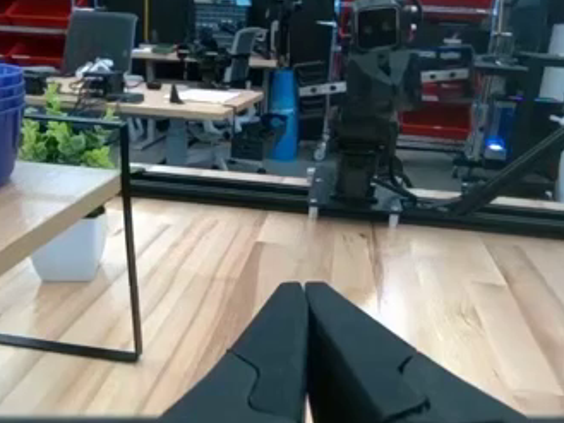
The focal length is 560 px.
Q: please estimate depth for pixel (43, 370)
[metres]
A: About 0.40m
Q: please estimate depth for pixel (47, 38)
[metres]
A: About 3.93m
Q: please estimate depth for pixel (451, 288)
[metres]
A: About 0.59m
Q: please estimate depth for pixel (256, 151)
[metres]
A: About 2.65m
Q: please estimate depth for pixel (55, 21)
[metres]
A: About 3.89m
